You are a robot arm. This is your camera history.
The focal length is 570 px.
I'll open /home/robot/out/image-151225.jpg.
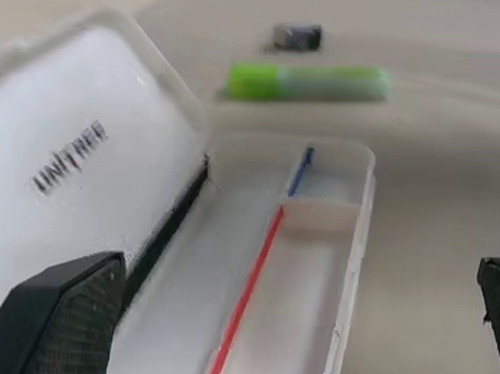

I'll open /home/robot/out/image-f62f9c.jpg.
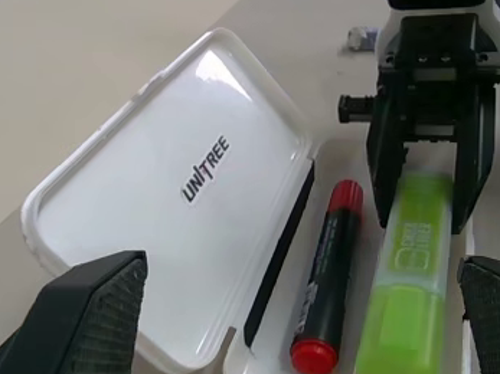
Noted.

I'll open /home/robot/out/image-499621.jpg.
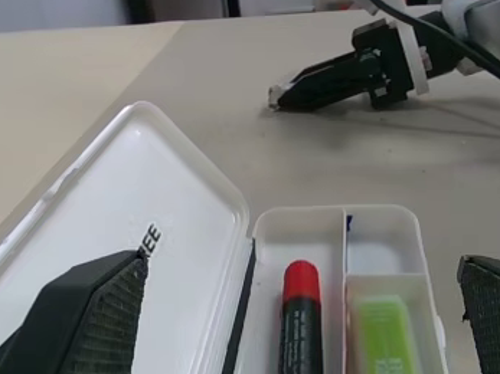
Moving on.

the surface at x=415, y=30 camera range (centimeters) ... 40.6
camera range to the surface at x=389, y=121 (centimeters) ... 44.0
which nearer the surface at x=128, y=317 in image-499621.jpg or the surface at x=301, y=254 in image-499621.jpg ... surface at x=128, y=317 in image-499621.jpg
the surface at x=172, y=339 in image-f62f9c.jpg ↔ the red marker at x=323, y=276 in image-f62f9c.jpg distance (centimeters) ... 7.1
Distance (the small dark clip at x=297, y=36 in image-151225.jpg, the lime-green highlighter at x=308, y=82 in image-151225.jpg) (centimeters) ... 9.8
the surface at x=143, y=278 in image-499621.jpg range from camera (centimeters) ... 10.4
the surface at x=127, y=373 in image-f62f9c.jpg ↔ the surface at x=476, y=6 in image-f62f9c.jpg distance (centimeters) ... 22.7
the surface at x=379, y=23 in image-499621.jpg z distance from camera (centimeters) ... 42.2
